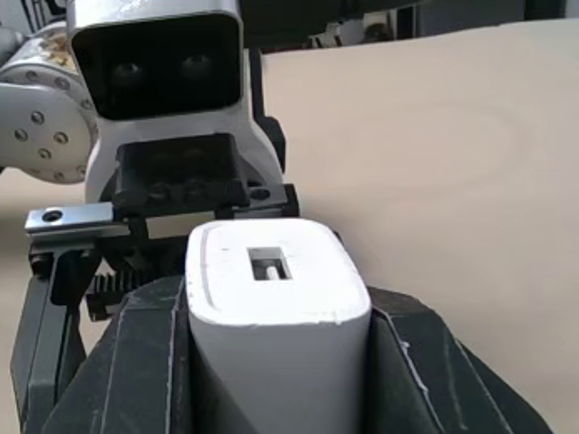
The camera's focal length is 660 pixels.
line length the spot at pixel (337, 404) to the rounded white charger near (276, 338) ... 1.2 cm
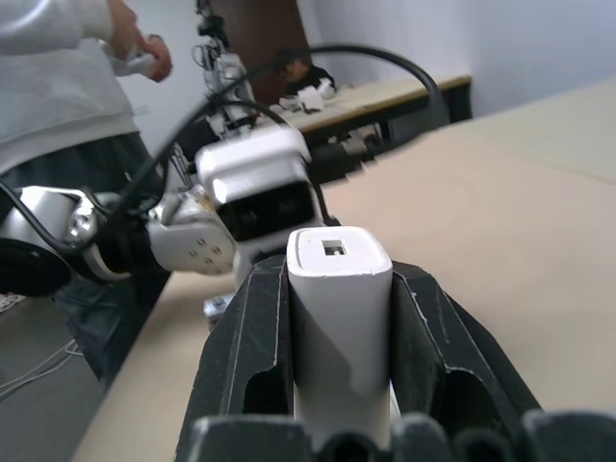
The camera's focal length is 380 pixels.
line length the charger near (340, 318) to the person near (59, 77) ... 84.6 cm
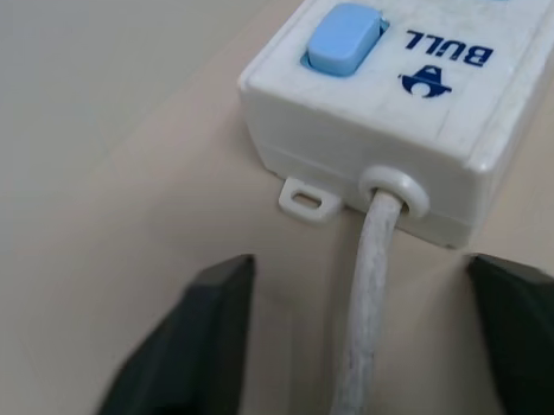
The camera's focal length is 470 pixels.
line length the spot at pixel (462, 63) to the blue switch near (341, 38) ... 2.6 cm
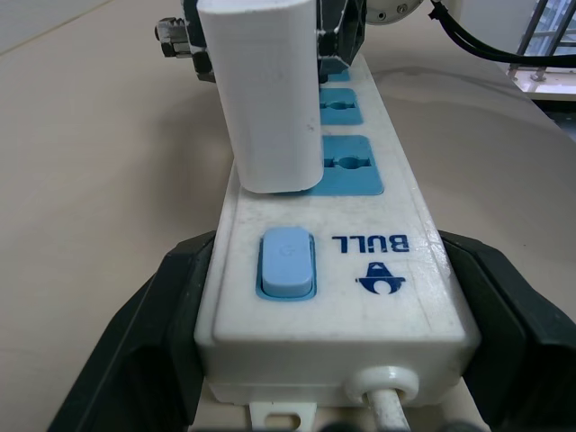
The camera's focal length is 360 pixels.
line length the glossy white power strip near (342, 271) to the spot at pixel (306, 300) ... 1.1 cm
